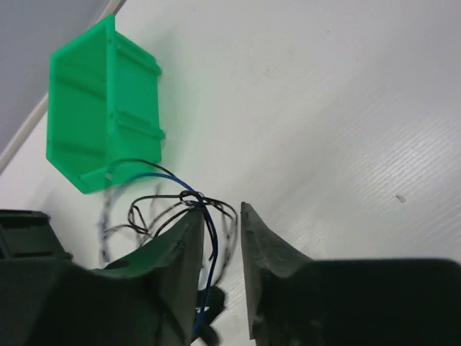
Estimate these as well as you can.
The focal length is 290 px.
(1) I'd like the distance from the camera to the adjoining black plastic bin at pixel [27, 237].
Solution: 15.3 inches
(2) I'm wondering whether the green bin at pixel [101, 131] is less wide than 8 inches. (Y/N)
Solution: Y
